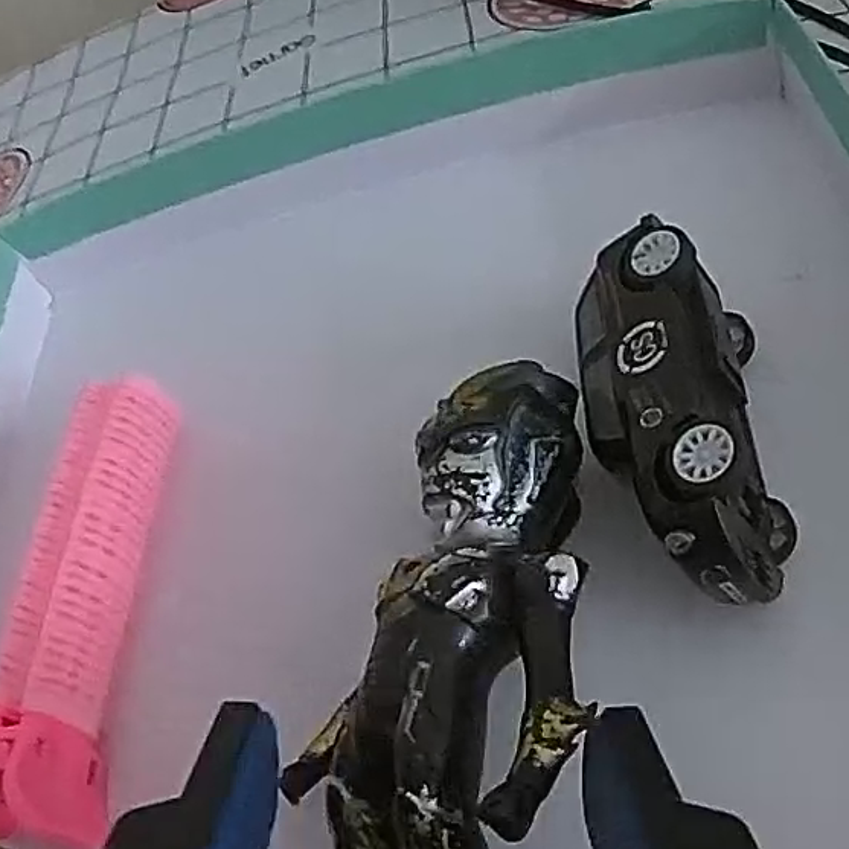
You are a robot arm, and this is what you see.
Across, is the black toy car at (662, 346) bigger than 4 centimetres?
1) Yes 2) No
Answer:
2) No
